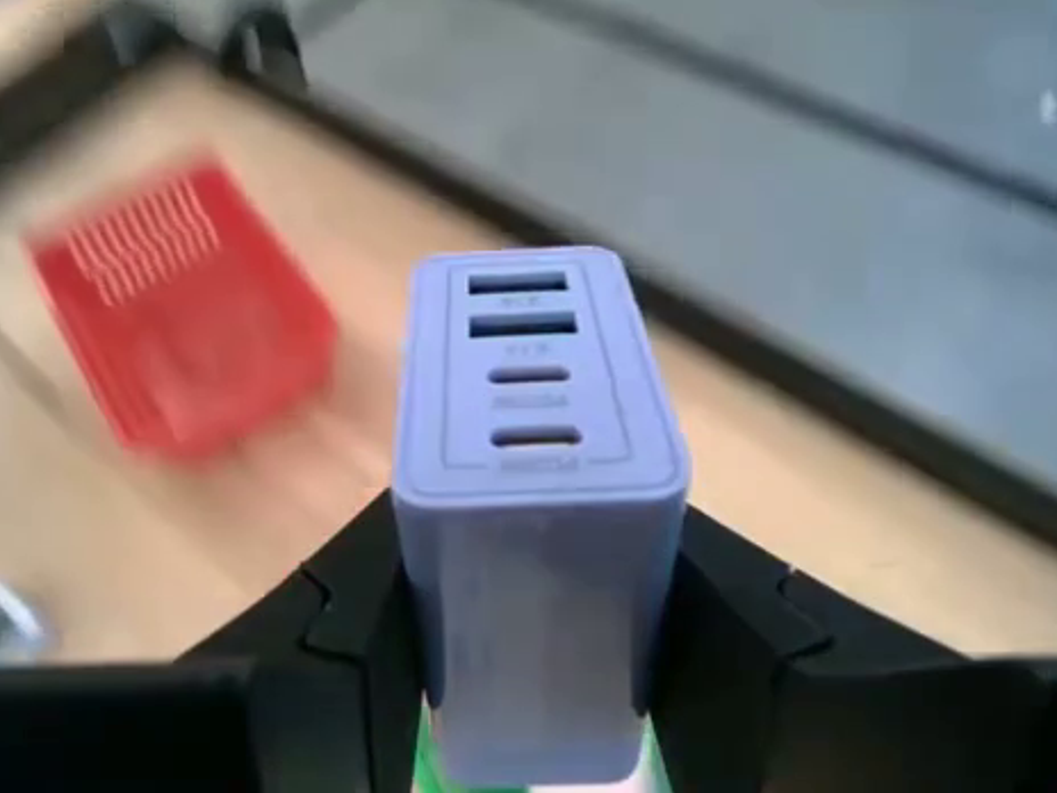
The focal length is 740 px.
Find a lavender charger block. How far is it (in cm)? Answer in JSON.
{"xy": [538, 470], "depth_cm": 7.0}
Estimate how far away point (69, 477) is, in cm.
38.8
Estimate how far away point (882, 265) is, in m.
1.47
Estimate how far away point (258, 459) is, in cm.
38.7
